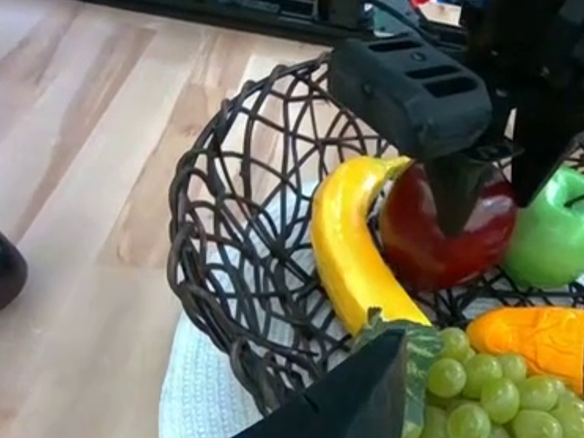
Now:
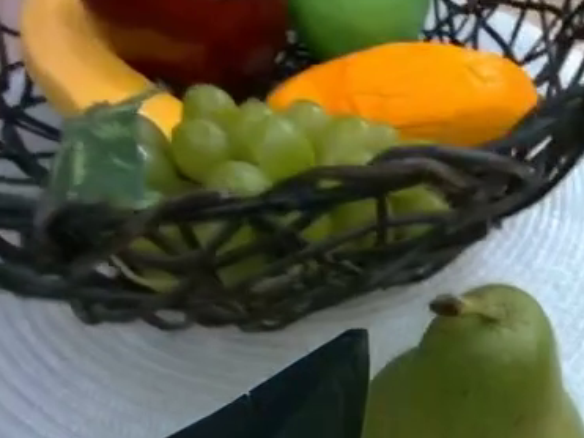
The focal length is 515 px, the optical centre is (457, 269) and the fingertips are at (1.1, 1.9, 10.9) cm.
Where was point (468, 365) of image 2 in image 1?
out of view
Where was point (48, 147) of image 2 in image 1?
[298, 285]
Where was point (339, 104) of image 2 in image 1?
[527, 348]
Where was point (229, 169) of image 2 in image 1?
[470, 414]
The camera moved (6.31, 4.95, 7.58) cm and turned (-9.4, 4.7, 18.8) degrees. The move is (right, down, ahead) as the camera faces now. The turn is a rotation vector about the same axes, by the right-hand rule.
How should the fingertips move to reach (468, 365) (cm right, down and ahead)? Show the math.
Match in image 1: out of view, so can't triangulate
Depth ≈ 11.0 cm
Right of the camera = (x - centre x) × depth / focal length = (468 - 457) × 11.0 / 515 = 0.2 cm
Down from the camera = (y - centre y) × depth / focal length = (365 - 269) × 11.0 / 515 = 2.1 cm
Offset = (right, down, depth) - fingertips = (0.2, 2.1, 11.0) - (1.1, 1.9, 10.9) = (-0.9, 0.2, 0.1) cm
Would the fingertips close on that exact spot? yes
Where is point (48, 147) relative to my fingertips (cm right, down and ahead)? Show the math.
Match in image 1: (298, 285)
Lens distortion: small
With the camera's turn undone = (298, 285) rotated by (9.4, -4.7, -18.8) degrees = (251, 260)
Disparity in x = 251 - 48 = 203 px
Pixels from centre = 251 - 457 = -206 px
Depth = (focal length × move right - pixels from centre × move ahead) / disparity = (515 × 6.31 - (-206) × 7.58) / 203 = (3249.65 - (-1561.48)) / 203 = 4811.13 / 203 = 23.7 cm
Right of the camera ≈ -19.1 cm
Down from the camera ≈ -5.7 cm
Offset = (right, down, depth) - fingertips = (-19.1, -5.7, 23.7) - (1.1, 1.9, 10.9) = (-20.2, -7.6, 12.8) cm
Would the fingertips close on that exact spot? no
